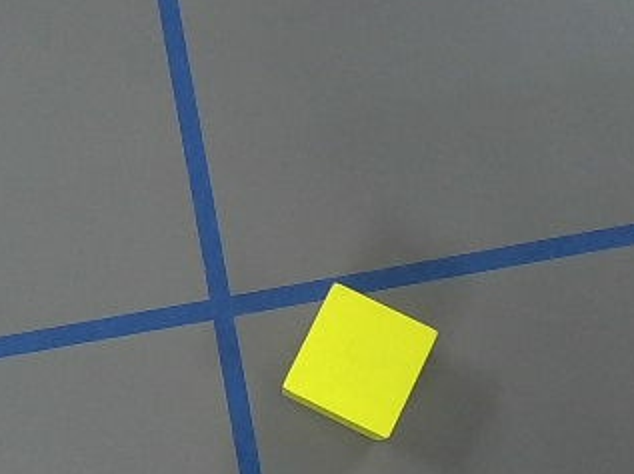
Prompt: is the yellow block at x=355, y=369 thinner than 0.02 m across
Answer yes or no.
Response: No.

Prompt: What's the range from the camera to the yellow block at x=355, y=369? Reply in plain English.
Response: The z-distance from the camera to the yellow block at x=355, y=369 is 39.8 cm.

